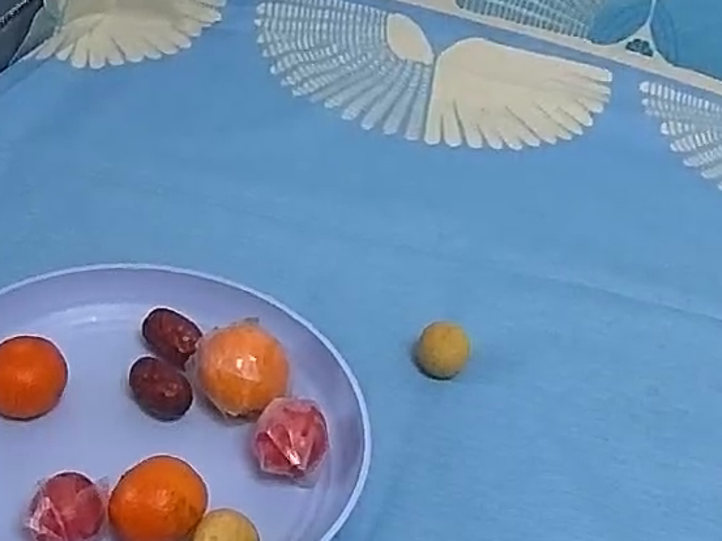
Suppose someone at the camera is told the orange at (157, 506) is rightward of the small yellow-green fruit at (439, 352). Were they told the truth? no
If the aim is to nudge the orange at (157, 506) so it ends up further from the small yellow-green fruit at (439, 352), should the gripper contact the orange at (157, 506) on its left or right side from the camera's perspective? right
